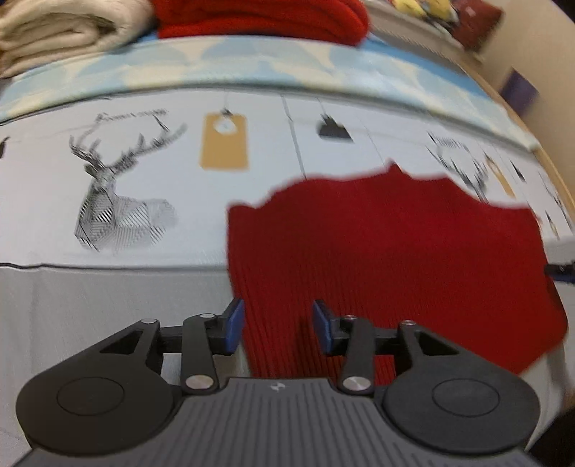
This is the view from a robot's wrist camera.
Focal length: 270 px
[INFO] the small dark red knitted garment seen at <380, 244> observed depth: 25.4cm.
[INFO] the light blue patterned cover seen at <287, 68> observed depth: 46.3cm.
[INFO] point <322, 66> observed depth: 50.4cm.
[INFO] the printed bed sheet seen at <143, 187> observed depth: 27.6cm.
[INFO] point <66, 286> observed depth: 20.2cm.
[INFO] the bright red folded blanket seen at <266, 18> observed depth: 50.1cm.
